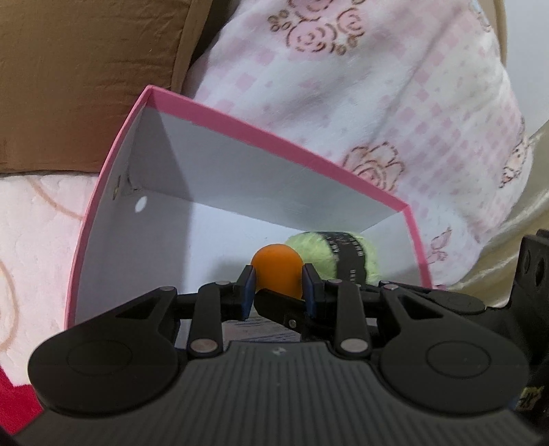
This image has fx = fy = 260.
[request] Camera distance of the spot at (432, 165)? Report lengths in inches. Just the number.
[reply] 11.0
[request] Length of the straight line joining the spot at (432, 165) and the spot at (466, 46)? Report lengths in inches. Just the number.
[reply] 6.4
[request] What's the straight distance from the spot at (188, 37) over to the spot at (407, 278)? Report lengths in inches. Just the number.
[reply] 11.9
